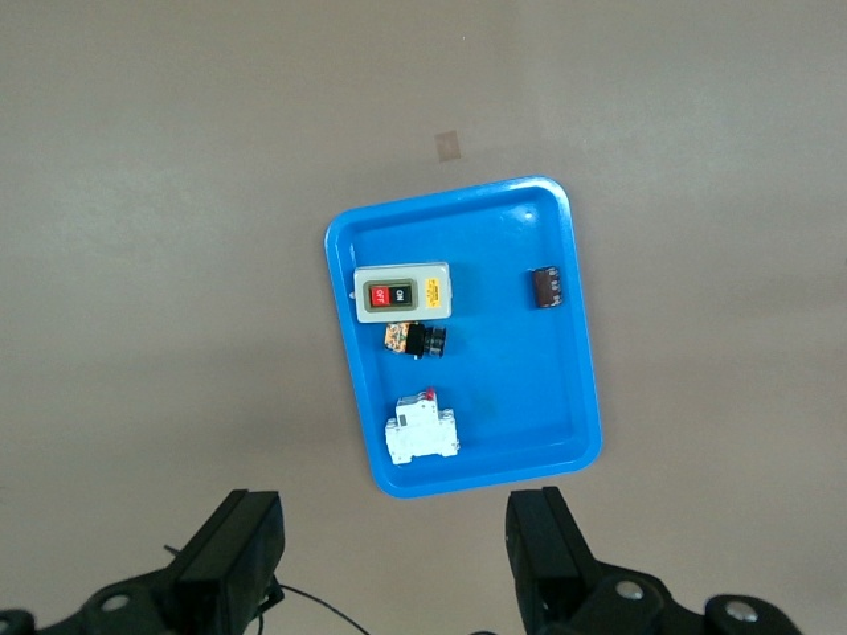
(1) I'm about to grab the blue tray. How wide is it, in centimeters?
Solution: 26.4 centimeters
